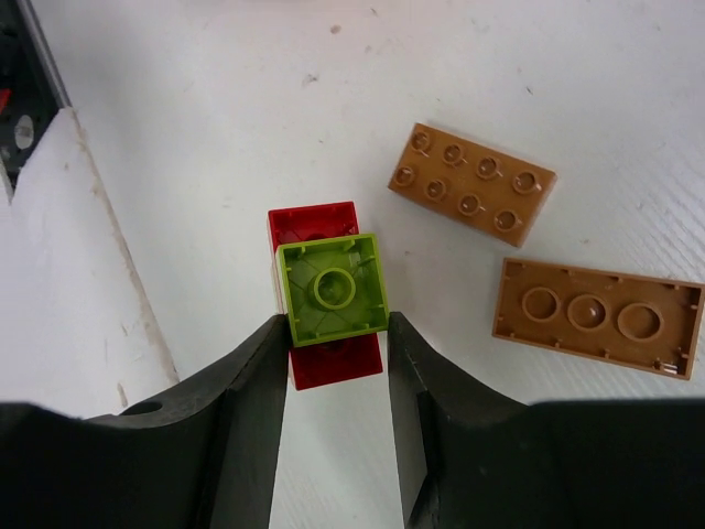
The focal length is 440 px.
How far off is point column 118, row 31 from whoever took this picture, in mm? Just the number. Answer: 321
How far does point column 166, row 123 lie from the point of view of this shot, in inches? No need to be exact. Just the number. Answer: 11
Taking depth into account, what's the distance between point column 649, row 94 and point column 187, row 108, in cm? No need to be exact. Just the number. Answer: 25
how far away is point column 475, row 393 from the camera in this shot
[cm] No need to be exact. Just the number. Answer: 8
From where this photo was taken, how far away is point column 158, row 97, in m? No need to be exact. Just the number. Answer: 0.30
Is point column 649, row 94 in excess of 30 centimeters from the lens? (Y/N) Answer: N
